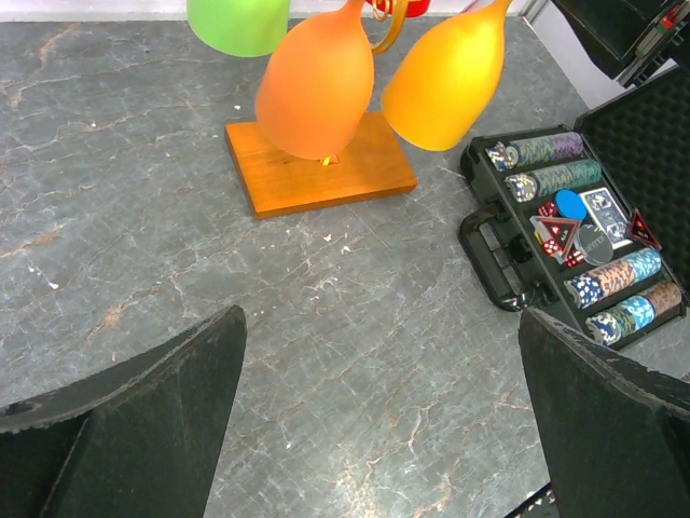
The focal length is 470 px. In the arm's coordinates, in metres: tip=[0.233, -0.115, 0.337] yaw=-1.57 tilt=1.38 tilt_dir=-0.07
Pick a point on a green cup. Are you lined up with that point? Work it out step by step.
Green cup: pixel (240, 26)
Going straight down, the gripper lands at: (264, 442)
Offset right in the picture: about -0.075 m
Offset up in the picture: about 0.279 m
Picture right, in the arm's axes = (cos(yaw), sin(yaw)) = (cos(-1.57), sin(-1.57)) = (0.001, -1.000)
Picture up, in the arm's axes = (-sin(yaw), cos(yaw)) = (1.000, 0.001)
Move = offset right * picture right + offset up * picture up = -0.075 * (0.001, -1.000) + 0.279 * (1.000, 0.001) = (0.279, 0.075) m
Target = tip + move = (0.233, -0.115) + (0.279, 0.075) = (0.512, -0.040) m
Length of the move = sqrt(0.279^2 + 0.075^2) = 0.289 m
Lined up (within 0.02 m)? 0.289 >= 0.02, so no
